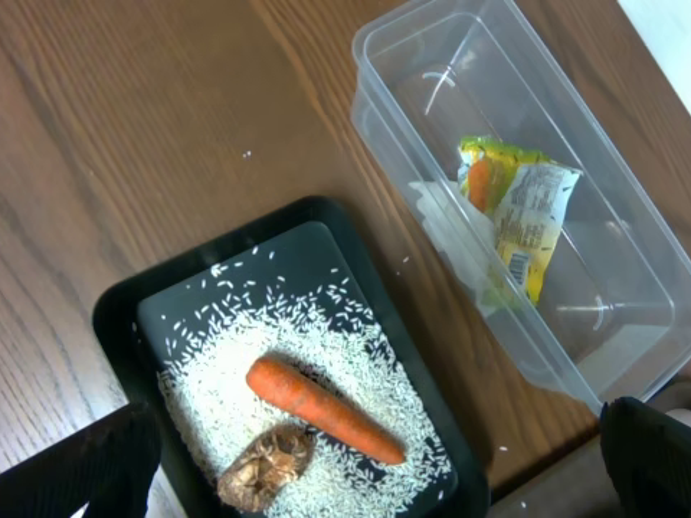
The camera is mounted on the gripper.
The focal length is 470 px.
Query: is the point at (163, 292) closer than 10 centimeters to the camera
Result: no
